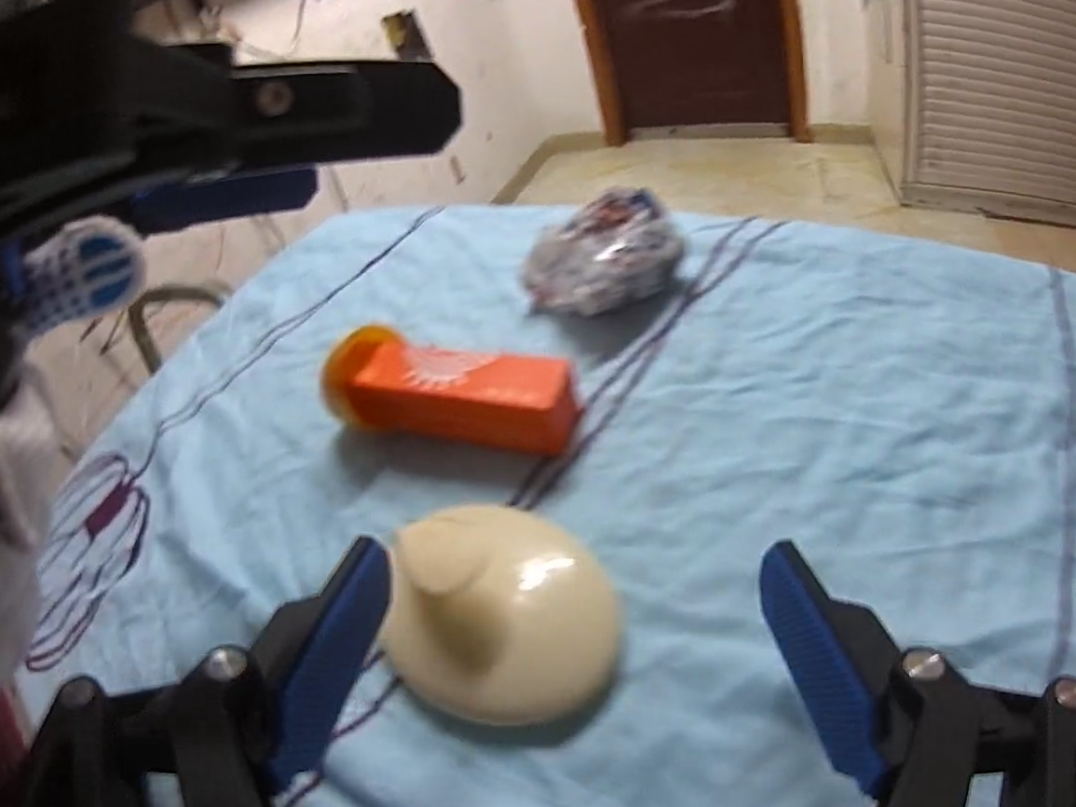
Does the wrapper stretch wider than 50 mm? (Y/N)
=> Y
Pick the nearer of the wrapper and the box.
=> the box
Taking depth into account, what's the distance between the box seen at (472,393) and the wrapper seen at (603,263)?
=> 82 mm
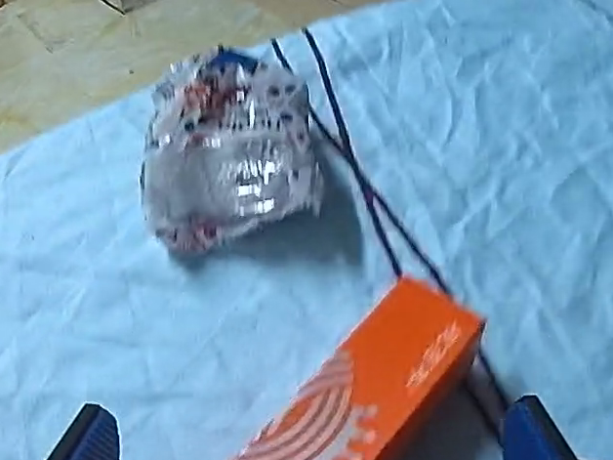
Does the crumpled silvery plastic wrapper stretch wider than 40 mm? (Y/N)
=> Y
Pick the nearer of the bright orange rectangular cardboard box and the crumpled silvery plastic wrapper.
=> the bright orange rectangular cardboard box
Taking depth into account, what's the distance between the crumpled silvery plastic wrapper seen at (232,159) and the bright orange rectangular cardboard box seen at (318,457)?
=> 95 mm
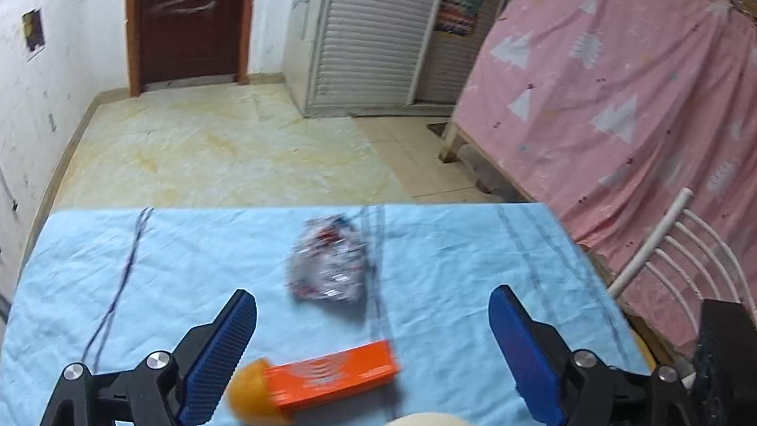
Pick the nearer of the pink sheet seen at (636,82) and the light blue cloth.
=> the light blue cloth
Taking depth into account, what's the distance between the crumpled silver wrapper seen at (327,262) and the pink sheet?
=> 1425 mm
